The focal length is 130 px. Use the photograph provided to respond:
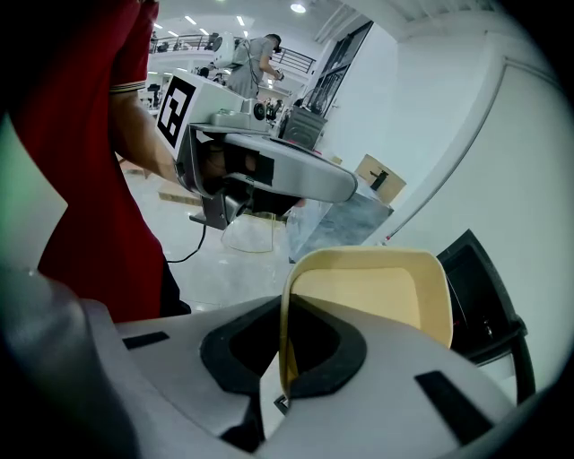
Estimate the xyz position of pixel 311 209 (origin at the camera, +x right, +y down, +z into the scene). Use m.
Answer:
(0.176, -0.142, 0.998)

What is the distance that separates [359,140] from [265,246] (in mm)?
1614

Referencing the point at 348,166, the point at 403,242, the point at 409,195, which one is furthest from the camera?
the point at 348,166

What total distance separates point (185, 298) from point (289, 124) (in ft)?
7.31

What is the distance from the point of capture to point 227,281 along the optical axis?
92.8 cm

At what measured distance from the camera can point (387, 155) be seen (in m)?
0.97

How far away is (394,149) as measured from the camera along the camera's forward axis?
896 millimetres

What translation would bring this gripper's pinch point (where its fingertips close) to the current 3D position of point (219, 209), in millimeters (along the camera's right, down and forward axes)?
(-69, -74, 33)

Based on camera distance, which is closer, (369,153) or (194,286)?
(194,286)

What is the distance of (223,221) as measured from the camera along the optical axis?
150 millimetres

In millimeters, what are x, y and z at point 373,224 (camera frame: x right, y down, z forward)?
(654, -28, 939)

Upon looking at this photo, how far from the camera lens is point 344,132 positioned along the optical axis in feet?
5.29

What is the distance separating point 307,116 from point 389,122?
1.09 meters

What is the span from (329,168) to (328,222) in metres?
0.83

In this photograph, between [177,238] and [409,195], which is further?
[177,238]

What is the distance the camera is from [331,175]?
88 millimetres

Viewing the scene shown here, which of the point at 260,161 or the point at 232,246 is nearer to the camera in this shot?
the point at 260,161

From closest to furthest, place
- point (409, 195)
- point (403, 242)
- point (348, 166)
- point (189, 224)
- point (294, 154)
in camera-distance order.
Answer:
point (294, 154), point (409, 195), point (403, 242), point (189, 224), point (348, 166)

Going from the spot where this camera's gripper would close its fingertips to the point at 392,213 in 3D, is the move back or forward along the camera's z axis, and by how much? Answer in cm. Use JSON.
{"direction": "forward", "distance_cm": 77.2}

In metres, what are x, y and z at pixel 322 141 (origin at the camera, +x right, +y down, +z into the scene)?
(0.629, -1.602, 2.202)

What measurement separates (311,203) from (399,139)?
978mm

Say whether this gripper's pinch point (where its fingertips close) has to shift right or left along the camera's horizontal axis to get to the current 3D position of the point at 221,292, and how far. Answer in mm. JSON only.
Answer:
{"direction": "left", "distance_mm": 467}

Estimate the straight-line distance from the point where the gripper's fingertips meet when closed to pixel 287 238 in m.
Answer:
1.32

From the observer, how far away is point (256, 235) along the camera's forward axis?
52.08 inches

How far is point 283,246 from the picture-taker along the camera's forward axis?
135.2cm

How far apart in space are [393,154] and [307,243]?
107.5cm

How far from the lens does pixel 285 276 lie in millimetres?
1140
